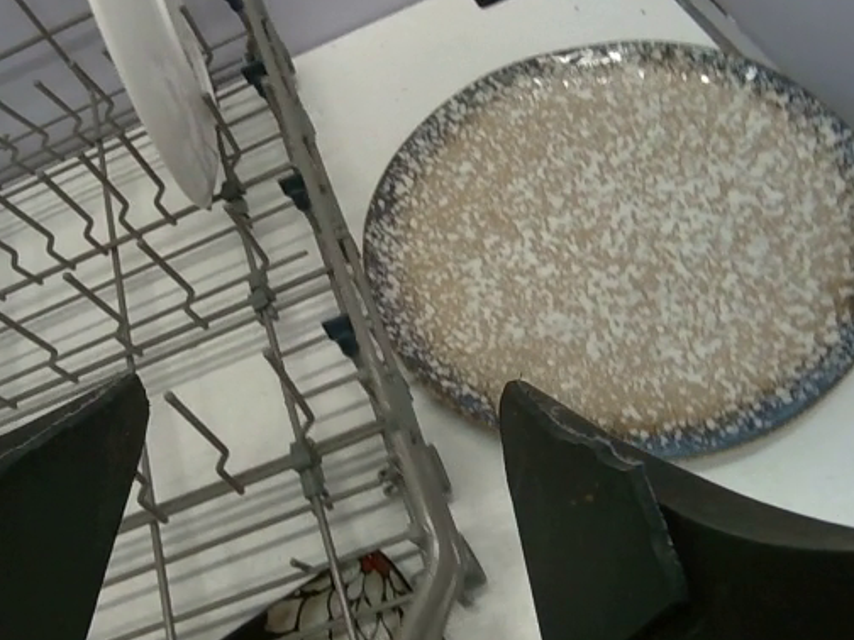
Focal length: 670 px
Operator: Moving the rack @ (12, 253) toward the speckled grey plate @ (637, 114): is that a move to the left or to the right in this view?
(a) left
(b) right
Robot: b
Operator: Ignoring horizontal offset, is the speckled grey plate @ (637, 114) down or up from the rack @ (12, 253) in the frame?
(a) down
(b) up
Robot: b
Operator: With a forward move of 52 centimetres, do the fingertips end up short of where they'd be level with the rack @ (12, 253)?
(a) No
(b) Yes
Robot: a
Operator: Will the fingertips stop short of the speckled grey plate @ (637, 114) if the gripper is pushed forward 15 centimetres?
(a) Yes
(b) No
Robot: a
